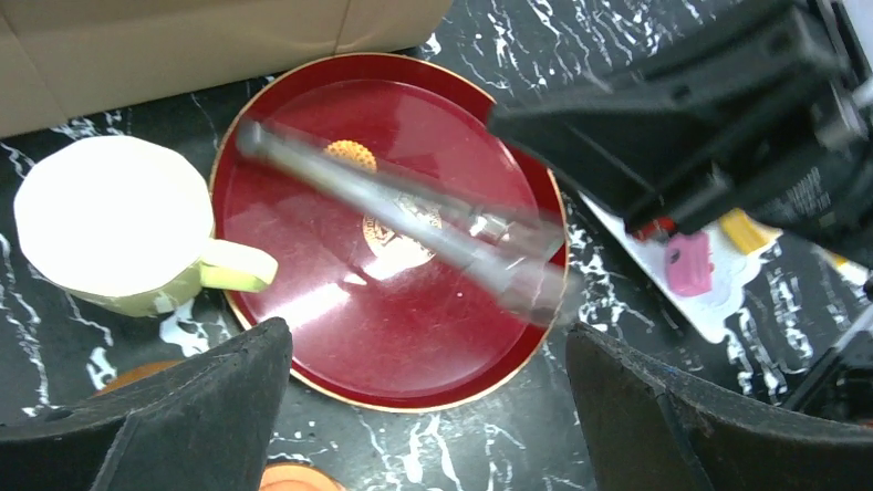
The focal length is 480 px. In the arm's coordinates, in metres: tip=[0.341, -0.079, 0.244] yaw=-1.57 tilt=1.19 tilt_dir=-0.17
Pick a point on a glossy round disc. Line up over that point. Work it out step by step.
Glossy round disc: pixel (408, 342)
Going straight down, the gripper lands at: (312, 371)
Offset right in the image ≈ 0.074 m
Offset up in the image ≈ 0.025 m
Image right, in the arm's axes = (cos(yaw), sin(yaw)) = (cos(-1.57), sin(-1.57)) = (0.001, -1.000)
Image up, in the arm's axes = (-sin(yaw), cos(yaw)) = (1.000, 0.001)
Move = offset right * image right + offset up * image up = 0.074 * (0.001, -1.000) + 0.025 * (1.000, 0.001) = (0.025, -0.074) m
New position = tip + move = (0.341, -0.079) + (0.025, -0.074) = (0.366, -0.153) m
Distance to move = sqrt(0.025^2 + (-0.074)^2) = 0.078 m
Lined up before moving (within 0.02 m)? 0.078 >= 0.02, so no
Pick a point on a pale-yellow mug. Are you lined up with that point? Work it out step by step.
Pale-yellow mug: pixel (112, 205)
Going straight down, the gripper lands at: (312, 371)
Offset right in the image ≈ -0.118 m
Offset up in the image ≈ 0.070 m
Image right, in the arm's axes = (cos(yaw), sin(yaw)) = (cos(-1.57), sin(-1.57)) = (0.001, -1.000)
Image up, in the arm's axes = (-sin(yaw), cos(yaw)) = (1.000, 0.001)
Move = offset right * image right + offset up * image up = -0.118 * (0.001, -1.000) + 0.070 * (1.000, 0.001) = (0.070, 0.118) m
New position = tip + move = (0.341, -0.079) + (0.070, 0.118) = (0.411, 0.039) m
Distance to move = sqrt(0.070^2 + 0.118^2) = 0.137 m
Lined up (within 0.02 m)? 0.137 >= 0.02, so no
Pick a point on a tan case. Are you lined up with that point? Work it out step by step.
Tan case: pixel (75, 58)
Going straight down, the gripper lands at: (312, 371)
Offset right in the image ≈ -0.159 m
Offset up in the image ≈ 0.170 m
Image right, in the arm's axes = (cos(yaw), sin(yaw)) = (cos(-1.57), sin(-1.57)) = (0.001, -1.000)
Image up, in the arm's axes = (-sin(yaw), cos(yaw)) = (1.000, 0.001)
Move = offset right * image right + offset up * image up = -0.159 * (0.001, -1.000) + 0.170 * (1.000, 0.001) = (0.170, 0.159) m
New position = tip + move = (0.341, -0.079) + (0.170, 0.159) = (0.511, 0.080) m
Distance to move = sqrt(0.170^2 + 0.159^2) = 0.233 m
Lined up (within 0.02 m)? 0.233 >= 0.02, so no
